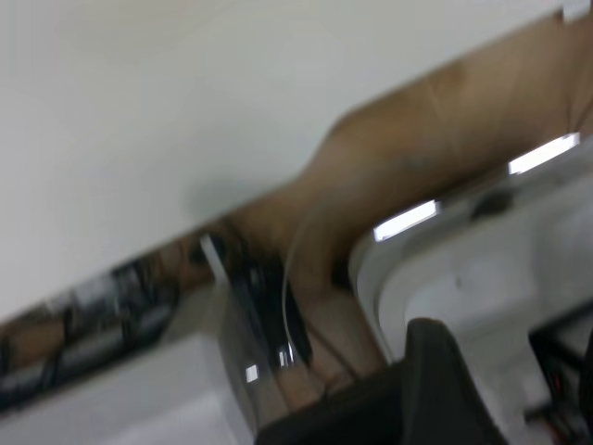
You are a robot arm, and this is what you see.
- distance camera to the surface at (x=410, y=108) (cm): 55.4
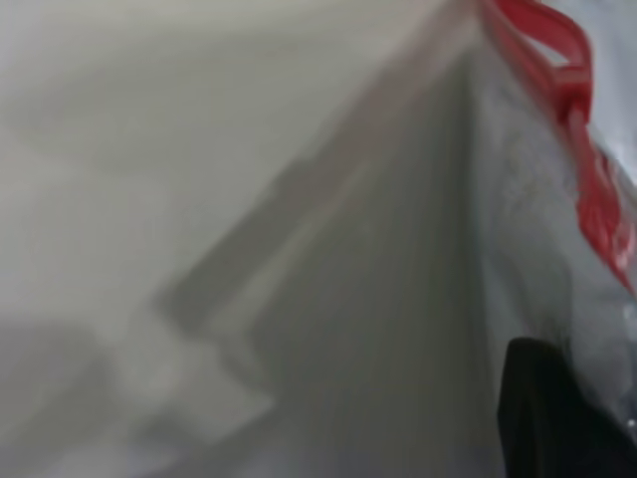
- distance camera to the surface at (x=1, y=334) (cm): 11.3
